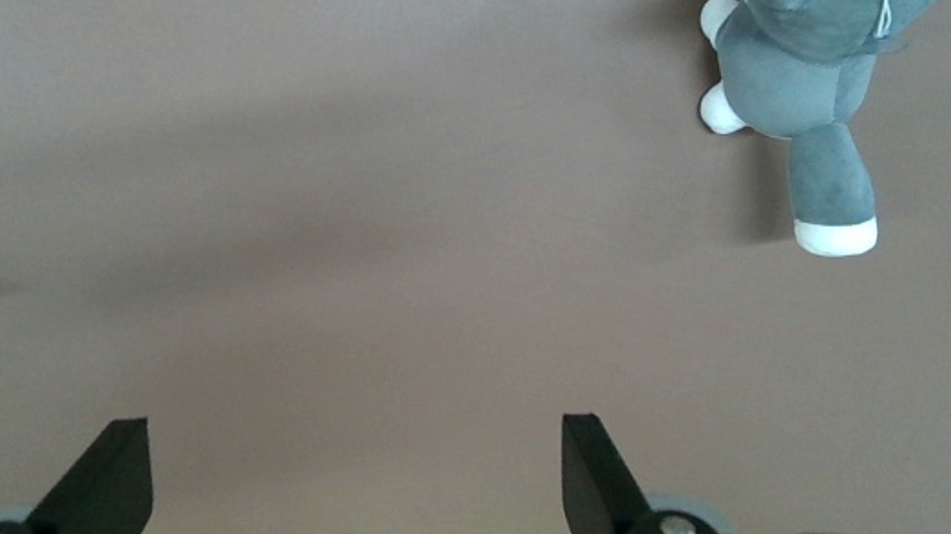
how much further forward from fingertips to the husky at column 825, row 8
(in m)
0.263 m
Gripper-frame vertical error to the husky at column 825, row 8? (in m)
0.128 m up
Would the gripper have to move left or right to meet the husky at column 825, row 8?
right
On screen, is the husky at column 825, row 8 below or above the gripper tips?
above
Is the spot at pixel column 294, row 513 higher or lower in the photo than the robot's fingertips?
lower
